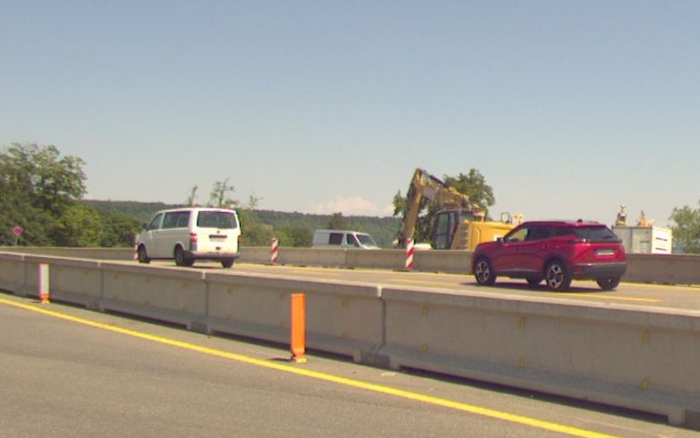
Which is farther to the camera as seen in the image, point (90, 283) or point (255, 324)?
point (90, 283)

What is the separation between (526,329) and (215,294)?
5.79 metres

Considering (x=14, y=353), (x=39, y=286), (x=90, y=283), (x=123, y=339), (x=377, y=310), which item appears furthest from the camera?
(x=39, y=286)

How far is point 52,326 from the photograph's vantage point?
14.1 metres

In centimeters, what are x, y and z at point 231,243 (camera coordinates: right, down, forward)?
(-371, 74, 3064)

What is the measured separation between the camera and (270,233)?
41.5m

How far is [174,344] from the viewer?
37.9 ft

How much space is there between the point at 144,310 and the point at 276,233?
2753 cm

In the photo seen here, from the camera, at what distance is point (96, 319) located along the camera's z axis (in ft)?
49.2

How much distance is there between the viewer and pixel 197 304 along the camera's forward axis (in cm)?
1289

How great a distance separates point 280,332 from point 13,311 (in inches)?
297

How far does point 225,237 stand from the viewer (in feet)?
101

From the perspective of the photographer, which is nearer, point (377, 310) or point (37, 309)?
point (377, 310)

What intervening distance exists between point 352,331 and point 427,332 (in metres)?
1.27

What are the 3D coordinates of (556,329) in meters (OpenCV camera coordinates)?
(1.69, 0.89, 7.30)

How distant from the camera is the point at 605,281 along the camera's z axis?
18076 mm

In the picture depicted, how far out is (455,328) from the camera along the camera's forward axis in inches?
328

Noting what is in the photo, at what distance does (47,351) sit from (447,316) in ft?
17.1

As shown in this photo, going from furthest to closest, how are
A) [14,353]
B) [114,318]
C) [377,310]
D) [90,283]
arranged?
[90,283] > [114,318] > [14,353] > [377,310]

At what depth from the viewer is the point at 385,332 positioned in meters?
9.25

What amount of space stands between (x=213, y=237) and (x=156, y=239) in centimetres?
351

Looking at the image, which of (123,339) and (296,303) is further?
(123,339)

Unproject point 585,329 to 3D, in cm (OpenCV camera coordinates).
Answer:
(186, 86, 702)
